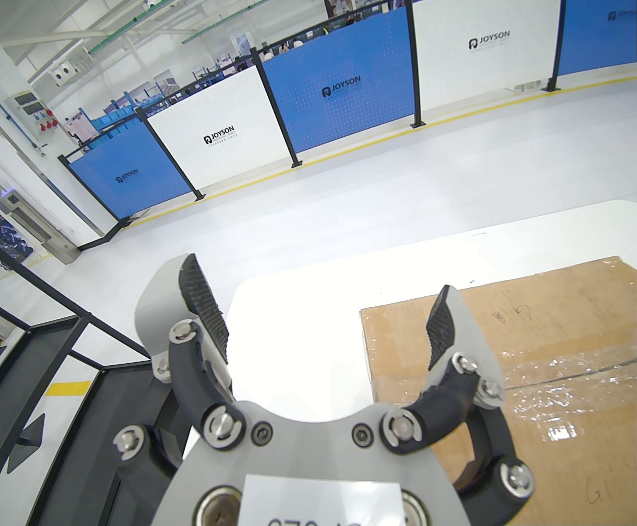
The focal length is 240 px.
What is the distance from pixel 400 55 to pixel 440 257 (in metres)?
2.621

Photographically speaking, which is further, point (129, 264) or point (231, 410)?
point (129, 264)

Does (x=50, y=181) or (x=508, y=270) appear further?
(x=50, y=181)

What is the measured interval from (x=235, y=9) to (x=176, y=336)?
4.797 m

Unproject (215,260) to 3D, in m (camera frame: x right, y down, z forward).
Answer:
(-0.792, -0.060, 2.002)

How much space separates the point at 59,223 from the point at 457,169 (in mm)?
4674

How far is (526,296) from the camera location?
0.813 feet

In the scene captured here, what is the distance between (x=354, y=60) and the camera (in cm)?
218.1

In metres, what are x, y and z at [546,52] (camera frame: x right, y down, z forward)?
(2.364, -2.151, 2.037)

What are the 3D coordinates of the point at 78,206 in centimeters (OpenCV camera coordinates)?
(-304.8, -81.2, 297.8)

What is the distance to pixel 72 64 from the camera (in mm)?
3117

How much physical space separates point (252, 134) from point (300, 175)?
28.04 inches

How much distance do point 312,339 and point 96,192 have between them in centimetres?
405.4

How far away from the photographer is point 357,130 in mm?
2618

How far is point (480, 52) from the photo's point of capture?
6.871 feet

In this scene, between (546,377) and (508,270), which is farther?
(508,270)

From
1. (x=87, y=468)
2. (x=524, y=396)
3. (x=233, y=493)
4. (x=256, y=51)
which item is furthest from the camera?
(x=256, y=51)

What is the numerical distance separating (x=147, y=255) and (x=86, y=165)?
1.629 metres

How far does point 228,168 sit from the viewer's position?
9.488 feet

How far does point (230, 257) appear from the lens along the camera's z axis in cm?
195.6

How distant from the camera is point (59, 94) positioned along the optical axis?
3.188 m

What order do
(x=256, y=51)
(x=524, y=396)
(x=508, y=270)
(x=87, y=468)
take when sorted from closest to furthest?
(x=524, y=396) → (x=508, y=270) → (x=87, y=468) → (x=256, y=51)

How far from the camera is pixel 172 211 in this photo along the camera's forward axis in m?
3.193
